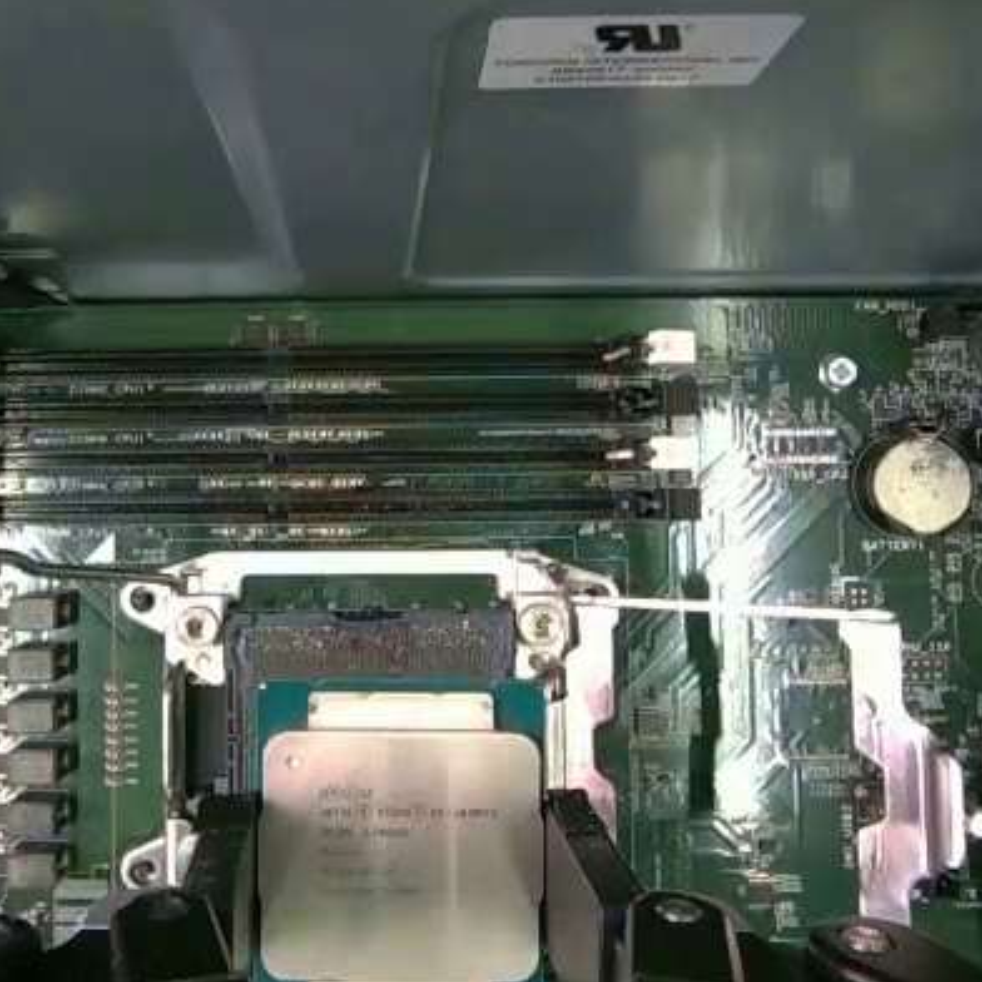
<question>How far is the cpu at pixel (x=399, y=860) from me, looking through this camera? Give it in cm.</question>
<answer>It's roughly 14.9 centimeters from the lens.</answer>
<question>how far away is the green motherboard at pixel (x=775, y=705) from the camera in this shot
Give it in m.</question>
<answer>0.204 meters from the camera.</answer>
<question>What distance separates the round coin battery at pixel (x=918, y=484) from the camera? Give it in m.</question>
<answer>Roughly 0.201 meters.</answer>
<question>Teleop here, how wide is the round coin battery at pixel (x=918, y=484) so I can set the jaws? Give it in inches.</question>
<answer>Just about 0.9 inches.</answer>
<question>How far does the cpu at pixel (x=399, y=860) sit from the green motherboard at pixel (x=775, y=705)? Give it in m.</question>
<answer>That's roughly 0.098 meters.</answer>
